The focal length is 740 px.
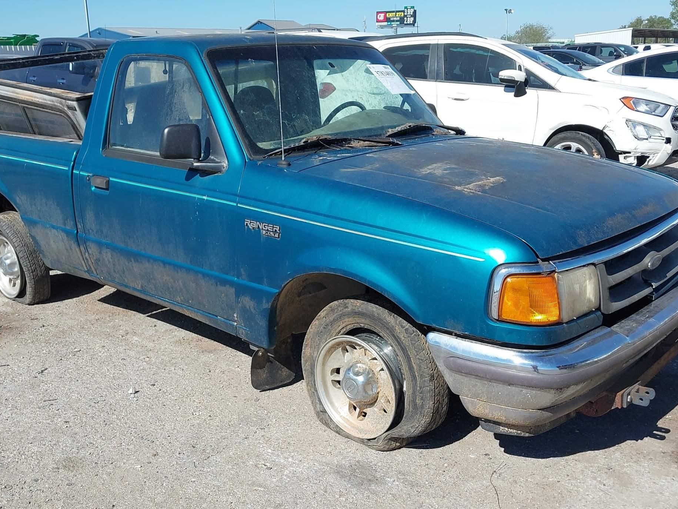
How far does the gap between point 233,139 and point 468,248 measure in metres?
1.45

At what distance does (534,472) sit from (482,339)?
0.84m

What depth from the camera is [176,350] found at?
4.78 m

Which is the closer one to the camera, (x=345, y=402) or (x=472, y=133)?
(x=345, y=402)

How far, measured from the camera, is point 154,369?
4.50 meters

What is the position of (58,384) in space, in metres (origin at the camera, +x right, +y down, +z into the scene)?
(-1.67, 0.78, 4.32)

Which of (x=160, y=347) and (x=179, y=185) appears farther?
(x=160, y=347)

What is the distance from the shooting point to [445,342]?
3.04 m

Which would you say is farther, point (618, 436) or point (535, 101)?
point (535, 101)

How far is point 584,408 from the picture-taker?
320cm

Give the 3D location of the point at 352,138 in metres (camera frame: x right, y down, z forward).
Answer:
(0.07, -0.64, 4.04)

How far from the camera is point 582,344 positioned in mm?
2980

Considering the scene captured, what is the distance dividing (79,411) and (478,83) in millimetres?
7033

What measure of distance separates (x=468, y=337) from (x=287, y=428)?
1.26m

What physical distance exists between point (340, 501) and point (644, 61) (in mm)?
10346

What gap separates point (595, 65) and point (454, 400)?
16.6 meters

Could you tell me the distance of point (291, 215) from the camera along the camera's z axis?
3438 mm

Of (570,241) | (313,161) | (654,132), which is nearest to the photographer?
(570,241)

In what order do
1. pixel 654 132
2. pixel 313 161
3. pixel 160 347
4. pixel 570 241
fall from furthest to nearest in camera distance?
pixel 654 132 > pixel 160 347 > pixel 313 161 > pixel 570 241

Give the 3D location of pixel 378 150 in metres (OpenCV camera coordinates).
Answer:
(0.21, -0.55, 3.92)

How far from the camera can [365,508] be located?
3.13m

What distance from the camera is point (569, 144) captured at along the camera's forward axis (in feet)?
29.2

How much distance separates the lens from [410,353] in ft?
10.5
